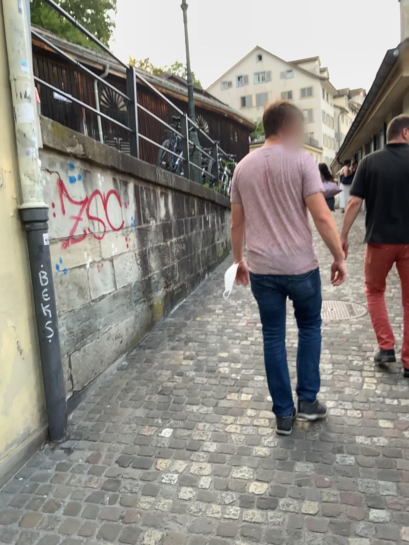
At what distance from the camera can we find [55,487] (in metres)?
2.29

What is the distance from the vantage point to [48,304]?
2584 mm

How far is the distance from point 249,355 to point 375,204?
158cm

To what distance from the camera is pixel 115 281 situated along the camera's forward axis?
12.3 ft

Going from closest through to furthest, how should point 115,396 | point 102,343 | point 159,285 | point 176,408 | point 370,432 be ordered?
point 370,432
point 176,408
point 115,396
point 102,343
point 159,285

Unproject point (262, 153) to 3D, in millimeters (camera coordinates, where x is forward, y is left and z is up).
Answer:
(2486, -308, 640)

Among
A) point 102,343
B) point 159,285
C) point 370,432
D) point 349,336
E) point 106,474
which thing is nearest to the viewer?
point 106,474

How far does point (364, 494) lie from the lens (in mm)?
2139

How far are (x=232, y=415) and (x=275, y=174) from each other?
4.93 ft

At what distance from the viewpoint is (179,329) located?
4.51 m

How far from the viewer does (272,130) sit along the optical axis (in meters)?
2.51

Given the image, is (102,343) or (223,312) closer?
(102,343)

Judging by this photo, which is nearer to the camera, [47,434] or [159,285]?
[47,434]

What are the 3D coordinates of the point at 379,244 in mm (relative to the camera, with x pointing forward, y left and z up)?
(3135, -1192, 179)

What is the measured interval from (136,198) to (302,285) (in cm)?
228

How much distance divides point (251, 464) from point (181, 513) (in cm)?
49

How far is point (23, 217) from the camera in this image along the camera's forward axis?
8.19 ft

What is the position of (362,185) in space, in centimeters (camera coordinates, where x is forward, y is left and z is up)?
(320, -110, 60)

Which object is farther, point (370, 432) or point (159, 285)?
point (159, 285)

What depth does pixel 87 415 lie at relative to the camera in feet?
9.71

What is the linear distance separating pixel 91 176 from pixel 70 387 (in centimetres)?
153

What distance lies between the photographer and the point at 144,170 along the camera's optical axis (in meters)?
4.38

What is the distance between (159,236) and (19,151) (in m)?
2.48
